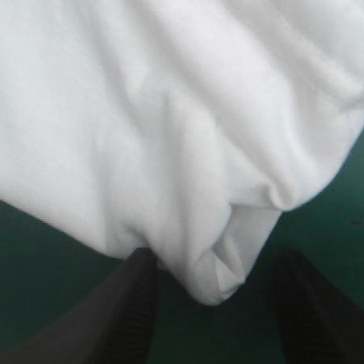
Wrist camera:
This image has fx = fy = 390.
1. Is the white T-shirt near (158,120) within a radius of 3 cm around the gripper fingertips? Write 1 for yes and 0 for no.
0
